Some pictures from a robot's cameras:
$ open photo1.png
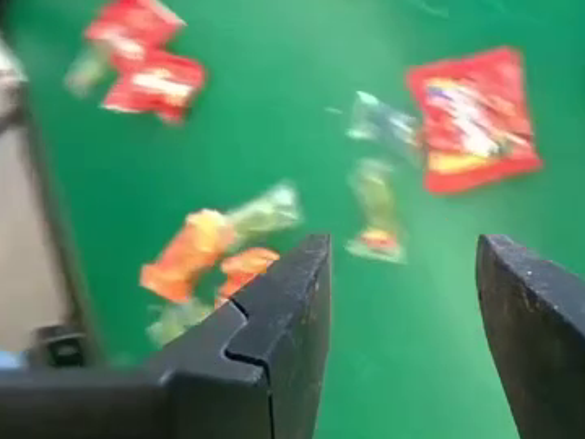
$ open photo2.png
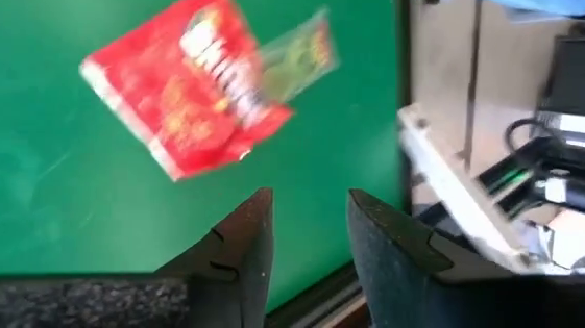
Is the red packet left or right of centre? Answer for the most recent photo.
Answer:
left
